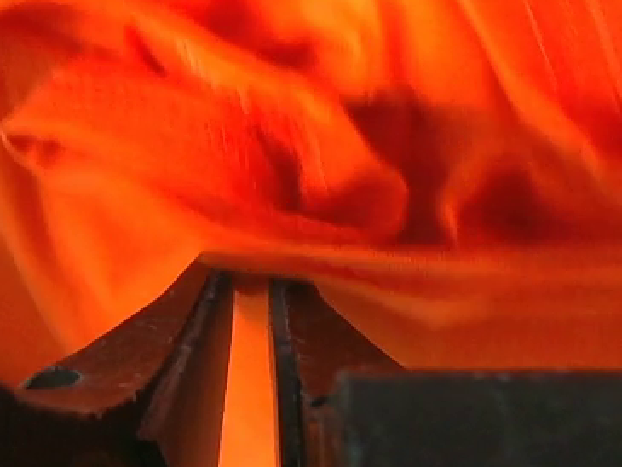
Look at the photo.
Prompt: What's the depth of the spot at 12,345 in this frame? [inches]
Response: 7.6 in

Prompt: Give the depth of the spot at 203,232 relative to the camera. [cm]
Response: 13.1 cm

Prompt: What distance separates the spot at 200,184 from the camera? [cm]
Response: 12.9 cm

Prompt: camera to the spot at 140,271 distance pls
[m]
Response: 0.151 m

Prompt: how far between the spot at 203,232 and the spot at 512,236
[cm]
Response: 5.8 cm

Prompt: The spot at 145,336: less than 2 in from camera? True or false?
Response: false

